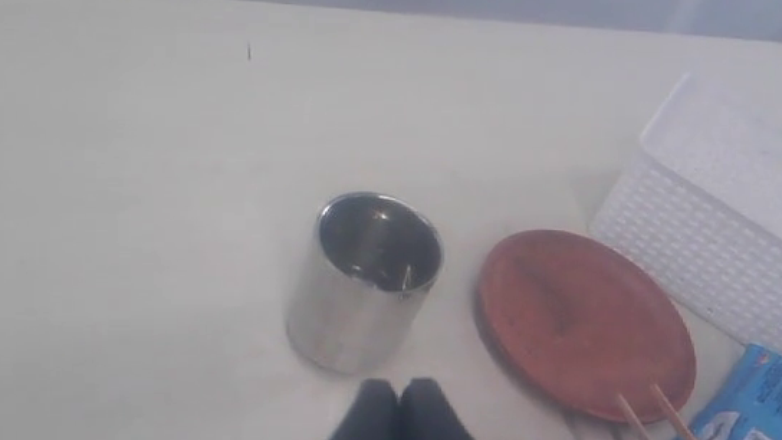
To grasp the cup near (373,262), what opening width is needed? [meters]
About 0.060 meters, judging by the image.
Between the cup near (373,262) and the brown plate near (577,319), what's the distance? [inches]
approx 6.4 inches
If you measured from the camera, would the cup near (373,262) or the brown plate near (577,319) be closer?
The cup, it seems.
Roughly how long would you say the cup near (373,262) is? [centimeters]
Probably 9.7 centimeters.
